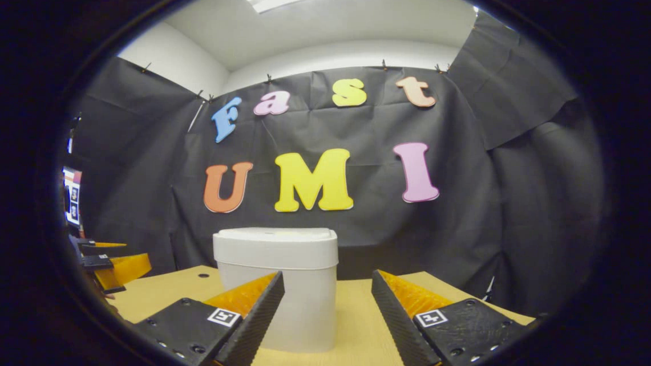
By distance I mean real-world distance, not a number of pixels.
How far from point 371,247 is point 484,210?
1.920ft

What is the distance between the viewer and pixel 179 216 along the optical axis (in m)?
0.827

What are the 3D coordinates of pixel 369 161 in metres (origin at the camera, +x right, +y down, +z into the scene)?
(0.195, -0.113, 0.788)

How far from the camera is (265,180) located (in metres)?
0.848

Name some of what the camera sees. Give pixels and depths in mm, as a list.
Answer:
- bin (303,299): 217 mm

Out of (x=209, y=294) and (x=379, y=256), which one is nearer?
(x=209, y=294)

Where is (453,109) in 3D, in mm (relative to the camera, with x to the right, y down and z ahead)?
(682, -472, 718)

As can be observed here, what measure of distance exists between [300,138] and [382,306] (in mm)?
868

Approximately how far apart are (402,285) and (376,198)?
2.125 feet

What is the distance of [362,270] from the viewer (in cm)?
67.5

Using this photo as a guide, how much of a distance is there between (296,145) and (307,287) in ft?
2.480

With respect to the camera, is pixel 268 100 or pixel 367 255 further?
pixel 268 100

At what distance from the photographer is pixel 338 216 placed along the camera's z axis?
2.449ft

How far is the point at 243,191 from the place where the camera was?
0.847 meters

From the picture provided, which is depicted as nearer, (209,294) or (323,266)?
(323,266)

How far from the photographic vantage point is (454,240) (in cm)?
62.2

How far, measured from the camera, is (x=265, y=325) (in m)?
0.074

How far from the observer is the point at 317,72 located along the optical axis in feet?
3.373
